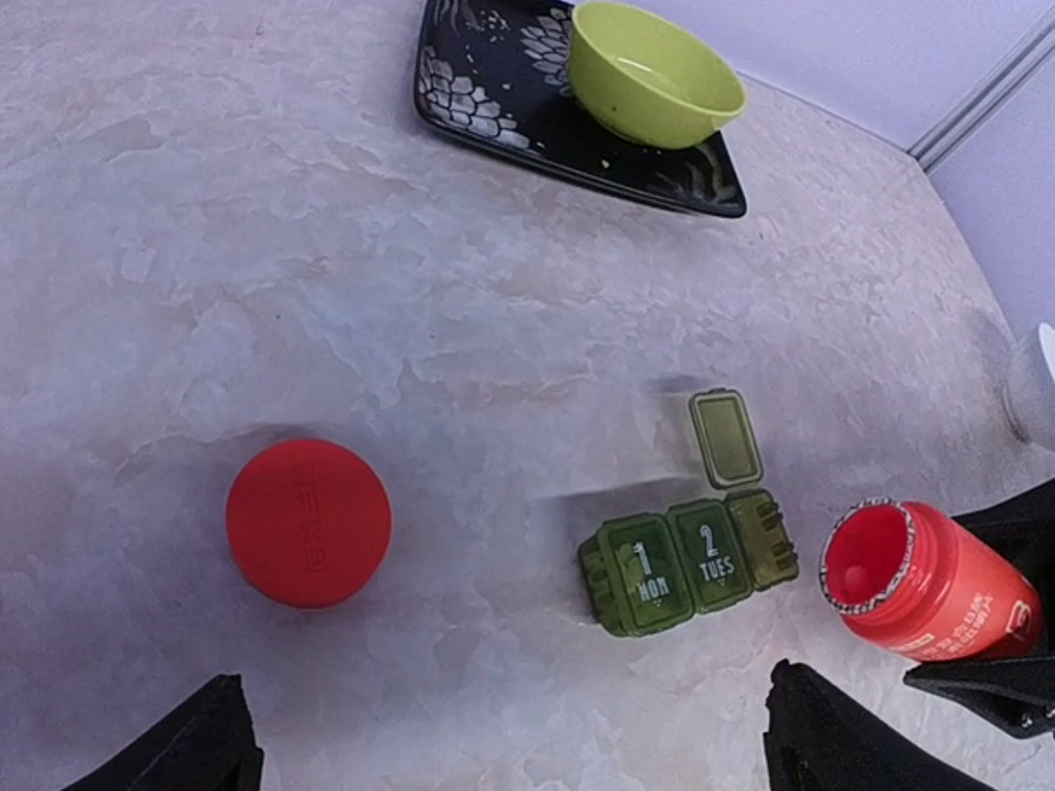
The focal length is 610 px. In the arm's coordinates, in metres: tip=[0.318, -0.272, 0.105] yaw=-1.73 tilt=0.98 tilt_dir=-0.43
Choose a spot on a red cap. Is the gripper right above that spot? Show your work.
Red cap: at (310, 520)
Going straight down, the gripper lands at: (398, 706)
Offset right in the picture ≈ -0.031 m
Offset up in the picture ≈ 0.054 m
Picture right, in the arm's axes = (cos(yaw), sin(yaw)) = (cos(-1.73), sin(-1.73)) = (-0.159, -0.987)
Picture up, in the arm's axes = (-sin(yaw), cos(yaw)) = (0.987, -0.159)
Move = offset right × picture right + offset up × picture up = -0.031 × (-0.159, -0.987) + 0.054 × (0.987, -0.159) = (0.058, 0.022) m
New position = tip + move = (0.318, -0.272) + (0.058, 0.022) = (0.376, -0.250) m
Length of the move = √(0.058² + 0.022²) = 0.062 m
Lined up (within 0.02 m)? 0.062 ≥ 0.02, so no
